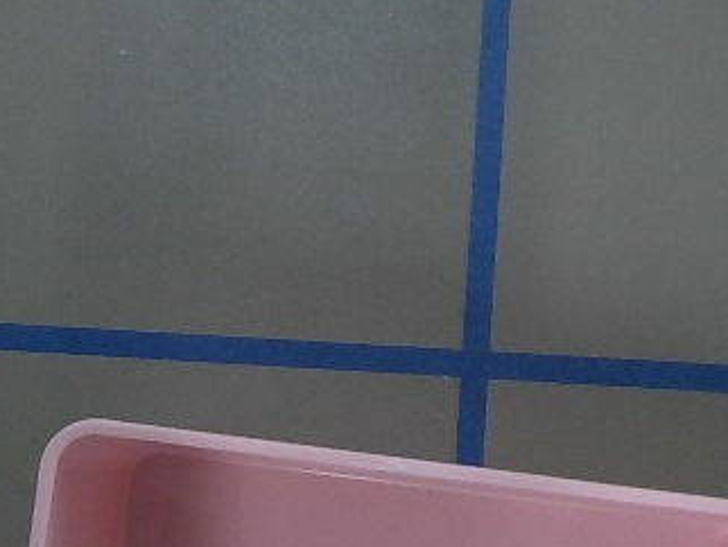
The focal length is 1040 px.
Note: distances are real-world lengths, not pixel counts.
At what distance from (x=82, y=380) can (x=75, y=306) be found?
2.8 centimetres

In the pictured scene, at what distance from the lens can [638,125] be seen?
0.41m

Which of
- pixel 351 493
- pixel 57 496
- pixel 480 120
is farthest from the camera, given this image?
pixel 480 120

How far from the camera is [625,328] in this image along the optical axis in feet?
1.30

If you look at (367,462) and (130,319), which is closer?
(367,462)

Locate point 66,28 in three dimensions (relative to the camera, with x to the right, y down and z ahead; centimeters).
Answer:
(-11.3, -9.3, 39.7)

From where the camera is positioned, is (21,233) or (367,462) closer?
(367,462)

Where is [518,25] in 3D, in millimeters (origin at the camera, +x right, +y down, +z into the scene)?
(56, -91, 410)

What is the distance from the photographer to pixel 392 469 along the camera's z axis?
0.28 meters

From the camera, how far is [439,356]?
1.285ft

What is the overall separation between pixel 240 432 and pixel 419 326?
0.08 m

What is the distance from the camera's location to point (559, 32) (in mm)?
410

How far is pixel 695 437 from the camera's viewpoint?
394 millimetres

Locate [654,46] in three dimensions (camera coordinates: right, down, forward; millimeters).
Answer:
(106, -83, 412)

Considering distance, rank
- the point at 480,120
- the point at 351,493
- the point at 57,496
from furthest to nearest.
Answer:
the point at 480,120
the point at 351,493
the point at 57,496

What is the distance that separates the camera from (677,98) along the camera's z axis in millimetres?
410

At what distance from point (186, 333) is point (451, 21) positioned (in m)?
0.15

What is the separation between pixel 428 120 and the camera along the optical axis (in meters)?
0.40

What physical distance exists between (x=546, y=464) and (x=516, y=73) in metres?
0.14

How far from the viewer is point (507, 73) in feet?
1.33

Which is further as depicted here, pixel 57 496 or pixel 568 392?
pixel 568 392

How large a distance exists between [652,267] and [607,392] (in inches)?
1.91

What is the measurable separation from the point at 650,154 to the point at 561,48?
0.05 meters
